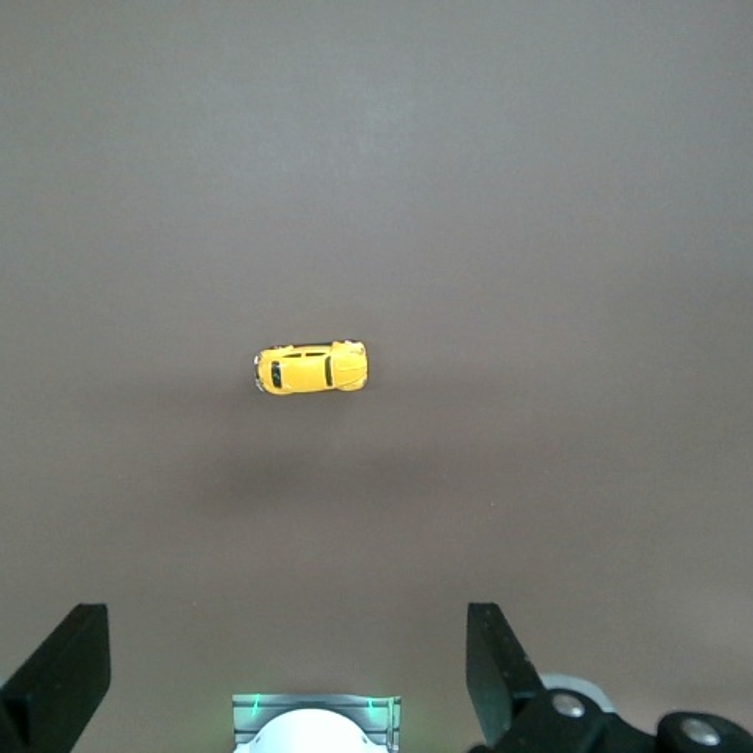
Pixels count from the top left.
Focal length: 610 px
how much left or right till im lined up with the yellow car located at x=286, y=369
Left 30 mm
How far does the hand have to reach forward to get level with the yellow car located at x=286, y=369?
418 mm
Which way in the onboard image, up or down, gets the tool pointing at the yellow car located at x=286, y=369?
Up
